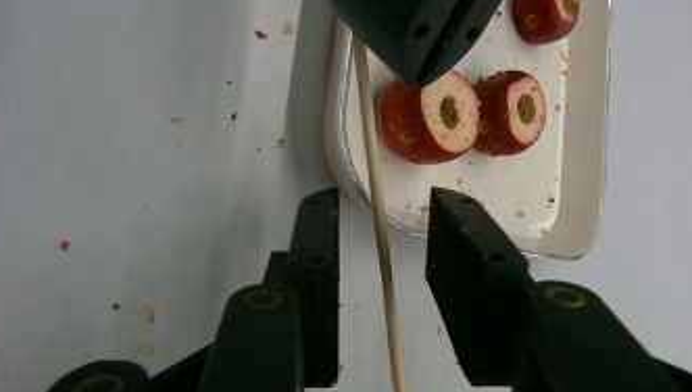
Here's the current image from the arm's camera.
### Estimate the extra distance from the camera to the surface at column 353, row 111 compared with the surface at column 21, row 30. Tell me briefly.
The surface at column 353, row 111 is 4.9 cm farther back.

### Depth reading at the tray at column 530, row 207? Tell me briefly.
Close to 19.7 cm.

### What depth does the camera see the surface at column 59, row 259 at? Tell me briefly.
I'd estimate 9.3 cm.

